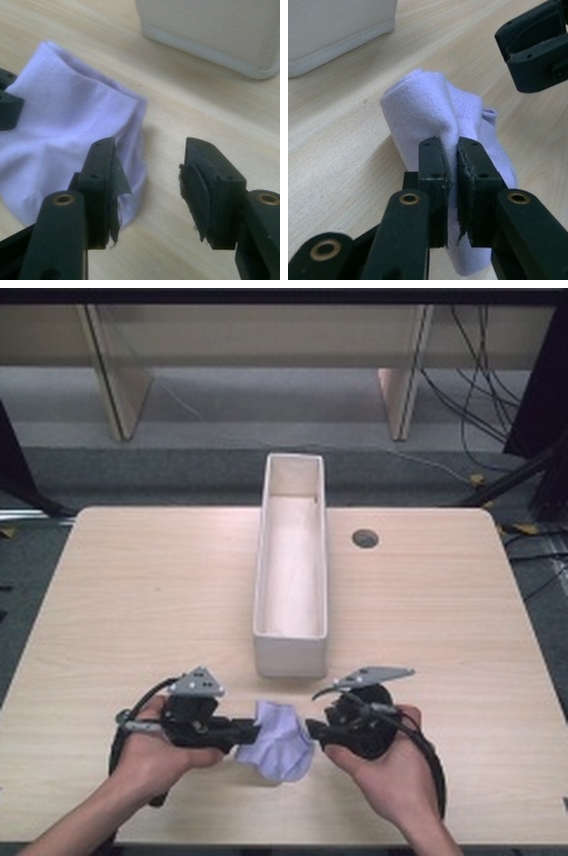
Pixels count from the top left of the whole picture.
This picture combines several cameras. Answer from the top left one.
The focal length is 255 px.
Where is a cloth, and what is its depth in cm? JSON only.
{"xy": [60, 132], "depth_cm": 13.8}
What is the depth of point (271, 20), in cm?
12.2
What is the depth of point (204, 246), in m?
0.136
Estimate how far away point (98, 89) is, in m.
0.124
